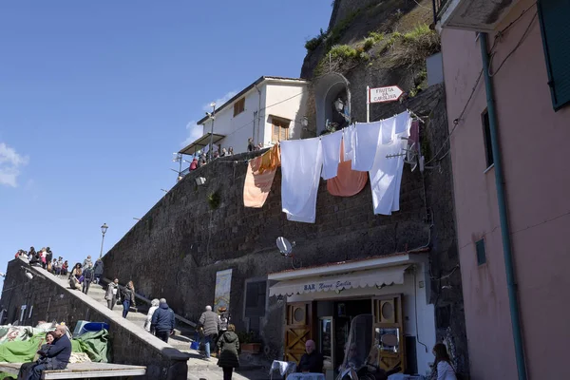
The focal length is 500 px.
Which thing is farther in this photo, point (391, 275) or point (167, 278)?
point (167, 278)

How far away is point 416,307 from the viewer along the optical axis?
9.35 m

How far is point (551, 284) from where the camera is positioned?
5422 millimetres

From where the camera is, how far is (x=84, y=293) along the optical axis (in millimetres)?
17453

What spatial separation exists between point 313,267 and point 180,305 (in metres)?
7.30

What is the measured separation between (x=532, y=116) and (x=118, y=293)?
14.7m

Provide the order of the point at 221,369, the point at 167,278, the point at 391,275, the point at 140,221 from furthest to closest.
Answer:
the point at 140,221 > the point at 167,278 > the point at 221,369 > the point at 391,275

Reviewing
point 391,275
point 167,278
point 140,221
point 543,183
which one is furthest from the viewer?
point 140,221

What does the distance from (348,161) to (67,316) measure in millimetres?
10496

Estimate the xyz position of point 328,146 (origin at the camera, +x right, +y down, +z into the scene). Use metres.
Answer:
(1.03, -1.03, 11.83)

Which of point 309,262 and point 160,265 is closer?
point 309,262

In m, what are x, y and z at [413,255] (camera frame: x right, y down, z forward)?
(2.40, 1.21, 9.23)

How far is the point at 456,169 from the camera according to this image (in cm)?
848

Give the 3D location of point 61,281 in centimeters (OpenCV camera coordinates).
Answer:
(-852, 349, 1888)

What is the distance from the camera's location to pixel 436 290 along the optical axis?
894cm

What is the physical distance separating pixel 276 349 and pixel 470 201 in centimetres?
670

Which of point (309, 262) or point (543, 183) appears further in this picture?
point (309, 262)

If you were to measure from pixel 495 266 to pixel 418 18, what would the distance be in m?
16.4

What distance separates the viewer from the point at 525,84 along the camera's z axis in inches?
241

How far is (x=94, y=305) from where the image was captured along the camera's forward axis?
46.1 feet

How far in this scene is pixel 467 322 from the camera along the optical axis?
7691mm

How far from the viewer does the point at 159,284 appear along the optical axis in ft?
60.4

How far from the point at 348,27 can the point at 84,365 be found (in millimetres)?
19840
